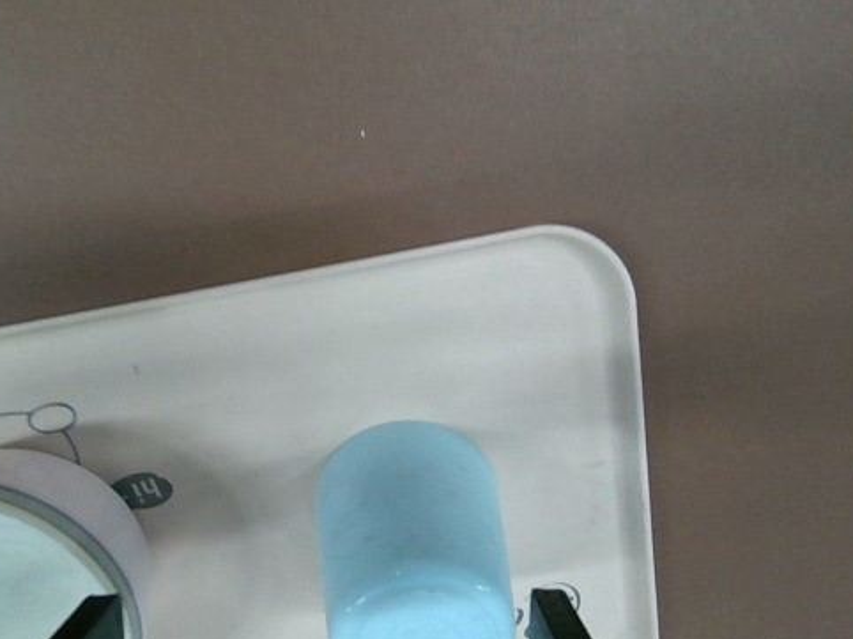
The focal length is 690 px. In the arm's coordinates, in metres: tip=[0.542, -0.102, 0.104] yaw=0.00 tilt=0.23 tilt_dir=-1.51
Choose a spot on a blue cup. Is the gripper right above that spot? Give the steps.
Blue cup: at (413, 567)
Going straight down, the gripper lands at: (342, 417)
Error right in the image ≈ 0.022 m
Error up in the image ≈ -0.015 m
Image right, in the arm's axes = (cos(yaw), sin(yaw)) = (cos(0.00), sin(0.00)) = (1.000, 0.000)
Image up, in the arm's axes = (-sin(yaw), cos(yaw)) = (0.000, 1.000)
Move = error right × image right + error up × image up = 0.022 × (1.000, 0.000) + (-0.015) × (0.000, 1.000) = (0.022, -0.015) m
New position = tip + move = (0.542, -0.102) + (0.022, -0.015) = (0.564, -0.117) m
Distance to move = √(0.022² + (-0.015)²) = 0.027 m
Lined up (within 0.02 m)? 0.027 ≥ 0.02, so no
